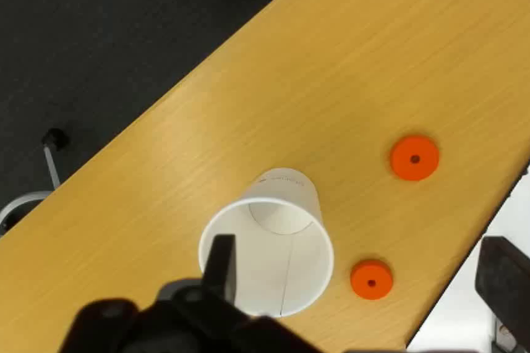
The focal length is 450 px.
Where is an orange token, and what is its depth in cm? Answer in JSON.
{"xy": [415, 151], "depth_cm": 35.5}
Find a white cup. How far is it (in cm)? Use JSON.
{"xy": [272, 219], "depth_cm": 40.0}
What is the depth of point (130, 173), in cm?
40.8
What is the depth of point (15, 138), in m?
1.555
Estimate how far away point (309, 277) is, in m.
0.333
